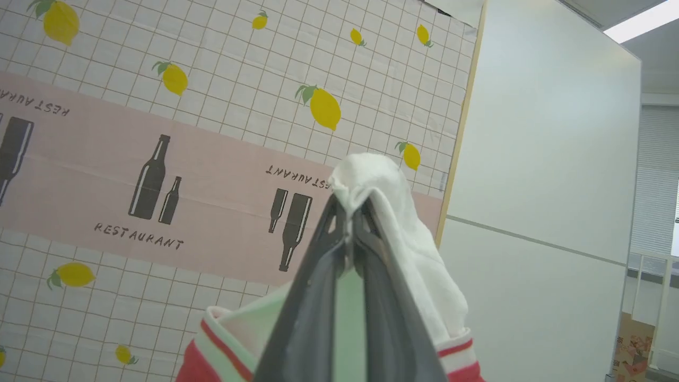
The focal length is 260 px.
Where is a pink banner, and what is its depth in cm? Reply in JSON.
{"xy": [130, 184], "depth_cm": 49.2}
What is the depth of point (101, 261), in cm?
47.6
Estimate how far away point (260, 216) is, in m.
0.559
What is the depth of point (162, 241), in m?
0.506
